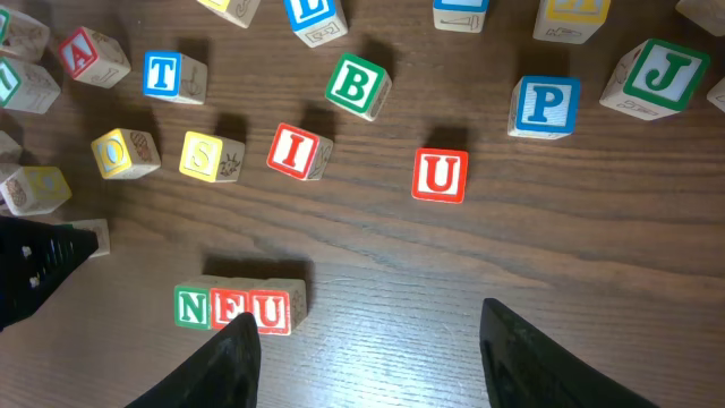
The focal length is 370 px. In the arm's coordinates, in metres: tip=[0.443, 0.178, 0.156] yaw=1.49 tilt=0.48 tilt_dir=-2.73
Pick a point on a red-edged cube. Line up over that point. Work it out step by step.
Red-edged cube: at (442, 164)
Where the gripper would land: (415, 251)
Offset right in the image ~ 0.019 m
Offset up in the image ~ 0.056 m
Image right, in the arm's axes = (cos(yaw), sin(yaw)) = (cos(1.49), sin(1.49)) = (0.081, 0.997)
Image up, in the arm's axes = (-sin(yaw), cos(yaw)) = (-0.997, 0.081)
Move = offset right * image right + offset up * image up = 0.019 * (0.081, 0.997) + 0.056 * (-0.997, 0.081) = (-0.054, 0.023) m
Goal = tip + move = (0.443, 0.178) + (-0.054, 0.023) = (0.389, 0.201) m
Length of the move = sqrt((-0.054)**2 + 0.023**2) = 0.059 m
Lined up before the move (within 0.02 m)? 0.059 >= 0.02, so no
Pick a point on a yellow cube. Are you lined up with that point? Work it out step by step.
Yellow cube: at (212, 154)
Where the gripper would land: (415, 251)
Offset right in the image ~ -0.135 m
Offset up in the image ~ 0.065 m
Image right, in the arm's axes = (cos(yaw), sin(yaw)) = (cos(1.49), sin(1.49)) = (0.081, 0.997)
Image up, in the arm's axes = (-sin(yaw), cos(yaw)) = (-0.997, 0.081)
Move = offset right * image right + offset up * image up = -0.135 * (0.081, 0.997) + 0.065 * (-0.997, 0.081) = (-0.076, -0.129) m
Goal = tip + move = (0.443, 0.178) + (-0.076, -0.129) = (0.367, 0.049) m
Length of the move = sqrt((-0.076)**2 + (-0.129)**2) = 0.150 m
Lined up (within 0.02 m)? 0.150 >= 0.02, so no
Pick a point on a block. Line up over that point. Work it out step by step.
Block: at (658, 74)
Where the gripper would land: (415, 251)
Offset right in the image ~ 0.126 m
Offset up in the image ~ 0.102 m
Image right, in the arm's axes = (cos(yaw), sin(yaw)) = (cos(1.49), sin(1.49)) = (0.081, 0.997)
Image up, in the arm's axes = (-sin(yaw), cos(yaw)) = (-0.997, 0.081)
Move = offset right * image right + offset up * image up = 0.126 * (0.081, 0.997) + 0.102 * (-0.997, 0.081) = (-0.091, 0.134) m
Goal = tip + move = (0.443, 0.178) + (-0.091, 0.134) = (0.352, 0.312) m
Length of the move = sqrt((-0.091)**2 + 0.134**2) = 0.162 m
Lined up before the move (within 0.02 m)? 0.162 >= 0.02, so no
